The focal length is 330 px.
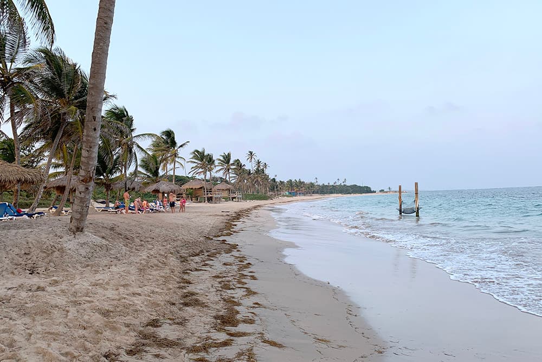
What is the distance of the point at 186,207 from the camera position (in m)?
31.6

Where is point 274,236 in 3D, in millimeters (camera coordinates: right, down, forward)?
(140, 2201, 13211)

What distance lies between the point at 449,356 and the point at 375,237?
10372 mm

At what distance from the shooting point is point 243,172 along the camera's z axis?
73.8 meters

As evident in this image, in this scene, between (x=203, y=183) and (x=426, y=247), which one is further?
(x=203, y=183)

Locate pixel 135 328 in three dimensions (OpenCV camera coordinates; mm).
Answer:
(-1370, 1493, 3361)

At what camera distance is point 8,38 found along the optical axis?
10.4 metres

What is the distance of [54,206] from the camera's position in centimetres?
2458

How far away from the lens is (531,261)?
26.4 ft

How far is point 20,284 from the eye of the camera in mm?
4176

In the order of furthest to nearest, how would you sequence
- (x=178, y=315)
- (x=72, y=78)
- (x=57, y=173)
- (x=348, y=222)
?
(x=57, y=173)
(x=348, y=222)
(x=72, y=78)
(x=178, y=315)

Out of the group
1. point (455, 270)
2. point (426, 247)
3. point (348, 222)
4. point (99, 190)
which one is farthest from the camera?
point (99, 190)

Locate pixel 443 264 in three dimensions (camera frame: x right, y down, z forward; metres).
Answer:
(4.14, 1.99, 7.96)

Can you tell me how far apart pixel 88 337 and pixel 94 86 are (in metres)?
4.85

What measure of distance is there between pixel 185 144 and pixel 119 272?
3297 cm

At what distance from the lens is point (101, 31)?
628cm

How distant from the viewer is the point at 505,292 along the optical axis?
5566 mm

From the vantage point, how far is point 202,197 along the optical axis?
45.8m

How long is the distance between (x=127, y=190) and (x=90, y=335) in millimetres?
23464

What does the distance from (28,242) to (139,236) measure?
3.21 m

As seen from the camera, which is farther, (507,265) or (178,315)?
(507,265)

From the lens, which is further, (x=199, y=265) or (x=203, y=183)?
(x=203, y=183)

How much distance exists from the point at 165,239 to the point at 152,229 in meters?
1.44
